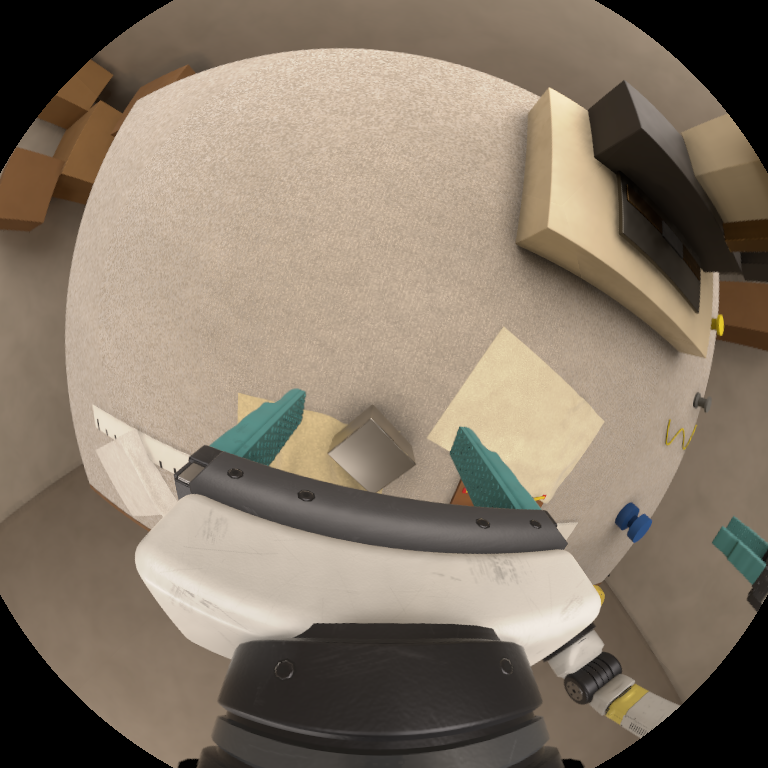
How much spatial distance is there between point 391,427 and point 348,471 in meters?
0.08

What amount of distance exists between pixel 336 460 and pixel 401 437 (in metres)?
0.09

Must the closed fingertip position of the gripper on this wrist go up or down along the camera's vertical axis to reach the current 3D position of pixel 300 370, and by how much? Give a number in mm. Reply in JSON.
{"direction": "up", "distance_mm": 46}

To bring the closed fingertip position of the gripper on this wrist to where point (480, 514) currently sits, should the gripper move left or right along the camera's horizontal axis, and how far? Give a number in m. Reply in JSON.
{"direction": "right", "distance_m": 0.032}

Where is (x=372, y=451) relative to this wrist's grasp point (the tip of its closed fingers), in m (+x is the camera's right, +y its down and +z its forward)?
(-0.011, 0.048, 0.110)

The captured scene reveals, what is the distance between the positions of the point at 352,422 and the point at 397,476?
8.7 centimetres

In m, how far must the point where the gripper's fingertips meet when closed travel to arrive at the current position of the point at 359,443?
0.12

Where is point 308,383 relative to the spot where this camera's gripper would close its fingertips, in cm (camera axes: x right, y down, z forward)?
(-9.4, -2.9, 14.3)

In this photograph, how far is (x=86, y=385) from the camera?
32.2 centimetres

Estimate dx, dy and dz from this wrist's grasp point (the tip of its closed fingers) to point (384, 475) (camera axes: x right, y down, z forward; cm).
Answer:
(0.3, 8.0, 11.7)

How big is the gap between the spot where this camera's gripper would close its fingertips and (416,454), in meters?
0.19

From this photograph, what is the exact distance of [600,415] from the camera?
344 millimetres

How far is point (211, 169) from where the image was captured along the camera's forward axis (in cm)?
24.5

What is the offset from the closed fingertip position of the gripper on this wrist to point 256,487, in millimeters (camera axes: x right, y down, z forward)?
(-31, -2, -124)

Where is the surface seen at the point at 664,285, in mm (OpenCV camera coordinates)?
(421, -148, 213)

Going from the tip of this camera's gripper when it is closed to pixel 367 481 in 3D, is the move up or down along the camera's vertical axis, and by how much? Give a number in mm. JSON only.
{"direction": "down", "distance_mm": 89}

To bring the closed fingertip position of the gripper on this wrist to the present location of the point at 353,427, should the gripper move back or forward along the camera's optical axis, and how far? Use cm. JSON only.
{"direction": "forward", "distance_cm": 12.0}

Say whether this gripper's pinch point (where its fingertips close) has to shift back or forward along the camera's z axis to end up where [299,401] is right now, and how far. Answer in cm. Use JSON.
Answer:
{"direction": "back", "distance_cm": 2.0}

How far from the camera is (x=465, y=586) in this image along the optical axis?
42 mm

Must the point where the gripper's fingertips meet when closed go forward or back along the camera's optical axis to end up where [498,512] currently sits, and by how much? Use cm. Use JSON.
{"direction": "back", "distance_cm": 11.2}
